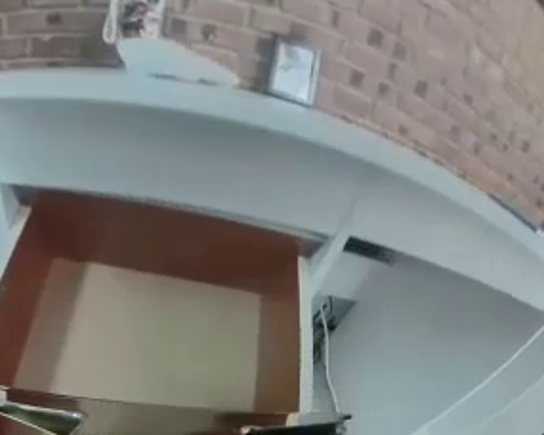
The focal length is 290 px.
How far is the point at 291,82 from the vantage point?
688mm

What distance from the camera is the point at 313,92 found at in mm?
708

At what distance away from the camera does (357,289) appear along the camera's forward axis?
3.032 feet

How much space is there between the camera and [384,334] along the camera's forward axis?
0.769 meters

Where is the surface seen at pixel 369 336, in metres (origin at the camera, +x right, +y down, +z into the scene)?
(0.291, 0.314, 0.810)

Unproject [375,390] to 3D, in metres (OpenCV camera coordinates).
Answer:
(0.295, 0.412, 0.691)

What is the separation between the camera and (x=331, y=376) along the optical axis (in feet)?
2.766

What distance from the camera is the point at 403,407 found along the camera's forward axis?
0.591 m

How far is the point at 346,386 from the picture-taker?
0.774 meters

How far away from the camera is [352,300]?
93.8 centimetres

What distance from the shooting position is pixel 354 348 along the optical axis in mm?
833

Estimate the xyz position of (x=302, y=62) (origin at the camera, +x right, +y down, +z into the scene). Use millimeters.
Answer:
(85, -351, 694)
